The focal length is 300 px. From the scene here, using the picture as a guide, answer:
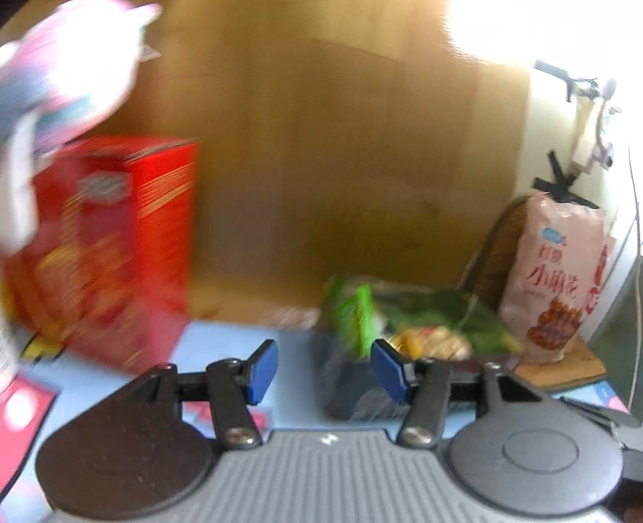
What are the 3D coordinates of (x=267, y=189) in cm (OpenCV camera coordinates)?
(-6.0, -8.5, 28.0)

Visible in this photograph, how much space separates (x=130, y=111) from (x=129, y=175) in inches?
5.88

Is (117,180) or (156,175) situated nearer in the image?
(117,180)

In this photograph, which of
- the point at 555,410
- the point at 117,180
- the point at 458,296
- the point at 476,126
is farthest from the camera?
the point at 458,296

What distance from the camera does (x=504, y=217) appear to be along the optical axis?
13.88 inches

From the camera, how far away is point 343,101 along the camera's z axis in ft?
0.789

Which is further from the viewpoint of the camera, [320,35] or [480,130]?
[480,130]

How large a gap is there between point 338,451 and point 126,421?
53 millimetres

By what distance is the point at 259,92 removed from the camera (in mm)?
228

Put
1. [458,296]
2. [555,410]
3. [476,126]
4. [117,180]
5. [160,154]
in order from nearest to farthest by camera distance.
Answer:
[555,410]
[117,180]
[160,154]
[476,126]
[458,296]

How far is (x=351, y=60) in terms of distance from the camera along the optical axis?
0.720 ft

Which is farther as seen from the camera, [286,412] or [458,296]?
[458,296]

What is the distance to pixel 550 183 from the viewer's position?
1.120 feet

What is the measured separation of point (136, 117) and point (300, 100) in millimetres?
164

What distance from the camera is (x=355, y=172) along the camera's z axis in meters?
0.281

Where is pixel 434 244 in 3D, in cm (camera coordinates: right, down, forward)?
(12.7, -3.8, 34.6)

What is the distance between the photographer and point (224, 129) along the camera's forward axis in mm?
242

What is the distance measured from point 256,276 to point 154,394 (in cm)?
26.2

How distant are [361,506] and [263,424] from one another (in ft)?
0.687

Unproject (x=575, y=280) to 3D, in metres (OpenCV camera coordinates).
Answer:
(0.351, 0.006, 0.319)

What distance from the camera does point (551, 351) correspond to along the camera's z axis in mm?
354

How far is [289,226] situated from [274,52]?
7.02 inches

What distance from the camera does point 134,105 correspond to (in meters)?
0.210
